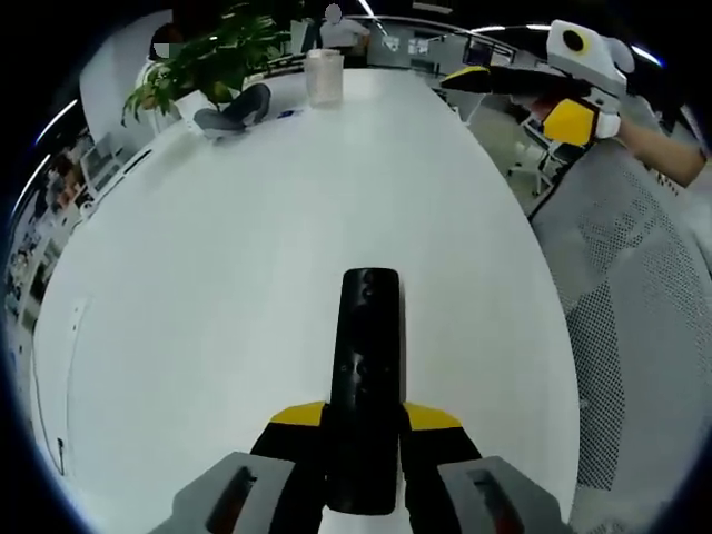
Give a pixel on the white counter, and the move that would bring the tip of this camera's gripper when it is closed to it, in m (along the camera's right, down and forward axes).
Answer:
[223, 278], offset (-0.118, -0.058, 0.045)

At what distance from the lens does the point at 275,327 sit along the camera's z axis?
150 mm

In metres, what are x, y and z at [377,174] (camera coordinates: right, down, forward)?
(0.011, -0.128, 0.244)

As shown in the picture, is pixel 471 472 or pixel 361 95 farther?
pixel 361 95

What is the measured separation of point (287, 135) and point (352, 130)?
0.11 meters

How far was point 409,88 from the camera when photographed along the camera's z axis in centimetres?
55.4

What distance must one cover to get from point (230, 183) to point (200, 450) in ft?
0.95

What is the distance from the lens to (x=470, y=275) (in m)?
0.18

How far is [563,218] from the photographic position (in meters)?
0.18

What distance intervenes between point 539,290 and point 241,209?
0.988 feet

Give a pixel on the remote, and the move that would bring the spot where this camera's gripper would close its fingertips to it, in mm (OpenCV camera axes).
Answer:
(368, 345), offset (3, -21, -8)

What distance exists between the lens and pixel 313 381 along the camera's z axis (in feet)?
0.44

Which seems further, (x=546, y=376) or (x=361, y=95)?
(x=361, y=95)

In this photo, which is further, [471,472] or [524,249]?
[524,249]

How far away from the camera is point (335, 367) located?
0.384 feet

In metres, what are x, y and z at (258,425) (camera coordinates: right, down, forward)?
(-0.068, 0.086, 0.116)

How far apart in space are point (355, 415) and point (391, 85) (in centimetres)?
87.4

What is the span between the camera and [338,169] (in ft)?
0.81

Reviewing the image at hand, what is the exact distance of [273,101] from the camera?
46.5 centimetres
